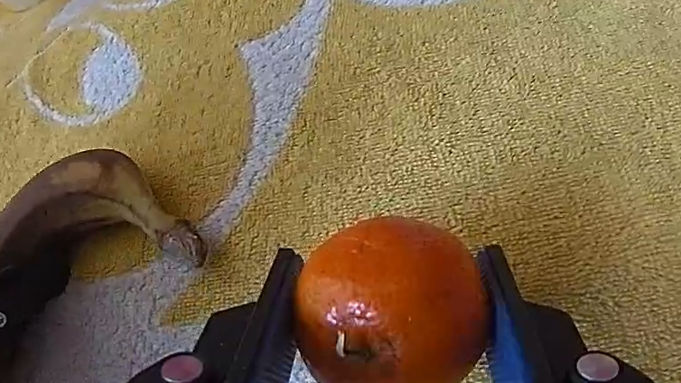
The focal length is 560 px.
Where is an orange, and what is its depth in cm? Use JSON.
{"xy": [390, 325], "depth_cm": 9.2}
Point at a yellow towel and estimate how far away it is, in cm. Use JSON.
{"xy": [665, 110], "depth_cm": 14.8}
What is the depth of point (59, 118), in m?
0.247
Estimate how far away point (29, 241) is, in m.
0.169
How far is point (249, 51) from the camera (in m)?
0.226
